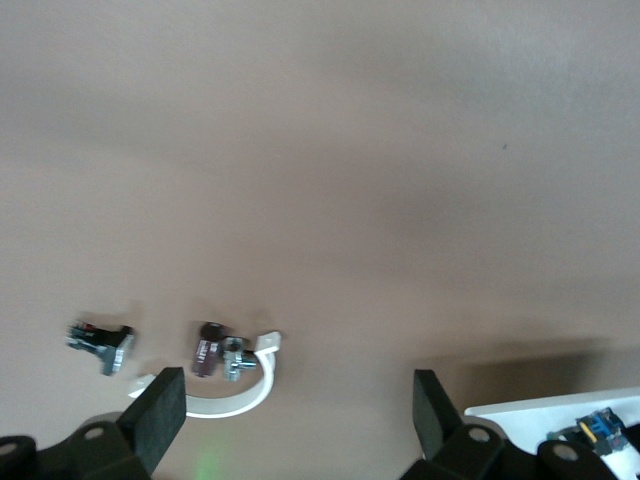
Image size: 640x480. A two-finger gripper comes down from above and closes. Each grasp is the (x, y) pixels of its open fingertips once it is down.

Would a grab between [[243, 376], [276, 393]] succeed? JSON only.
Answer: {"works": true}

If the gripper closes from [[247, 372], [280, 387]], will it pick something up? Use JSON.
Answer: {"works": true}

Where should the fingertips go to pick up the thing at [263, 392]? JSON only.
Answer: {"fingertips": [[247, 380], [278, 384]]}

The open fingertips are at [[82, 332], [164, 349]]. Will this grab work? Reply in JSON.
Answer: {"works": false, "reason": "finger_hits_object"}

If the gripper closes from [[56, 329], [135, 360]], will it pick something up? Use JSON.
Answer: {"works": true}

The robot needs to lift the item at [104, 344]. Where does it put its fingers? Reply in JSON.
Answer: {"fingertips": [[63, 342], [140, 335]]}

